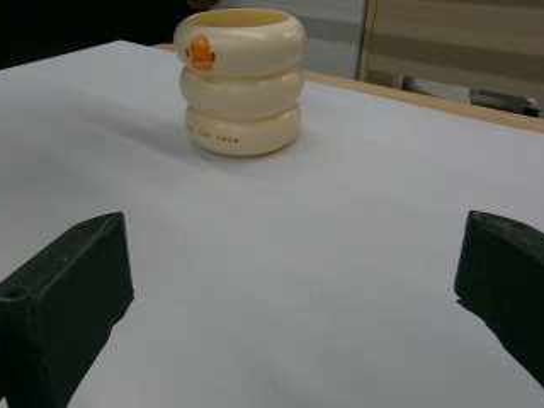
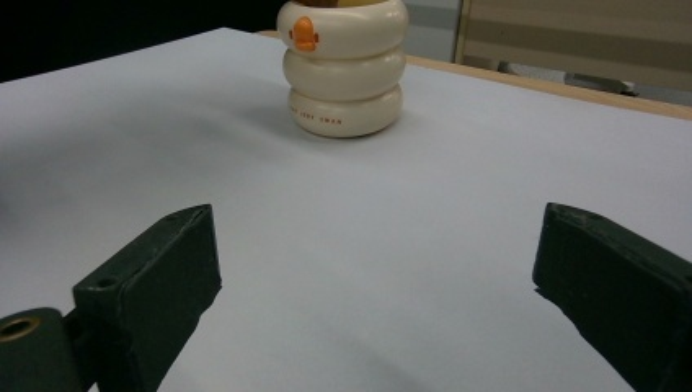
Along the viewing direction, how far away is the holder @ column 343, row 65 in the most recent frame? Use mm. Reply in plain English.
About 261 mm.
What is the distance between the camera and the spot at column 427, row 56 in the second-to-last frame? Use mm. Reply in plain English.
Estimated at 1340 mm.
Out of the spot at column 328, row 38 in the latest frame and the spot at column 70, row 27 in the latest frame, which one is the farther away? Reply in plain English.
The spot at column 70, row 27 in the latest frame is farther.
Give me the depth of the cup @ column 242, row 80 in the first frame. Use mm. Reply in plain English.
It's roughly 269 mm from the lens.
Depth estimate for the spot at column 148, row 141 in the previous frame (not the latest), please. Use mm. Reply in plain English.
I'd estimate 330 mm.
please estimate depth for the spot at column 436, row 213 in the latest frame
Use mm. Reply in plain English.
The depth is 224 mm.
